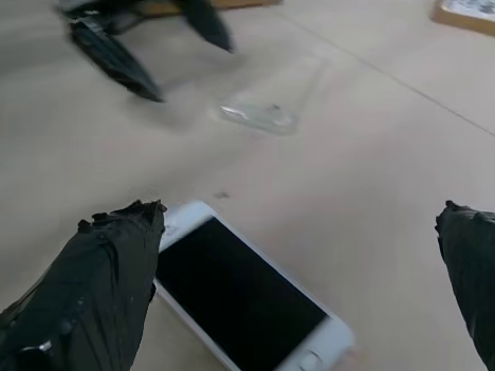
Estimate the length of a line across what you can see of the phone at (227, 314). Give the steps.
Actual size ≈ 5.4 cm
Opposite edges: (203, 341), (272, 264)
Size in pixels = √((272 - 203)² + (341 - 264)²) = 103 px
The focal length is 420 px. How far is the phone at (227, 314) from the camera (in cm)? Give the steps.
Distance = focal length · actual size / size in pixels = 420 · 5.4 / 103 = 22.0 cm
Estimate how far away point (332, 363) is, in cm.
19.2
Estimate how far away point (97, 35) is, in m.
0.28
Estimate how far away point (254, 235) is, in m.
0.24
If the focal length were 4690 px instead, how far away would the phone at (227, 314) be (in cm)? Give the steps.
Distance = focal length · actual size / size in pixels = 4690 · 5.4 / 103 = 245.9 cm
